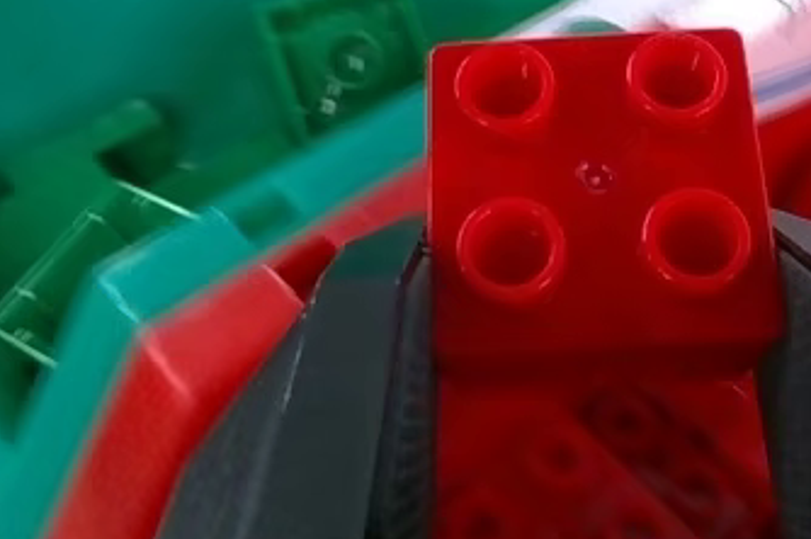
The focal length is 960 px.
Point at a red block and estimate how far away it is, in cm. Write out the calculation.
Position in the image: (598, 205)
Edge pixels: (591, 38), (612, 377)
Apparent size = √((612 - 591)² + (377 - 38)²) = 340 px
Physical size ≈ 3.3 cm
Distance from the camera = focal length · physical size / apparent size = 960 · 3.3 / 340 = 9.3 cm
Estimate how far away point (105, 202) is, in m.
0.177
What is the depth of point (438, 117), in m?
0.093
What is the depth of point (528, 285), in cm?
8.5
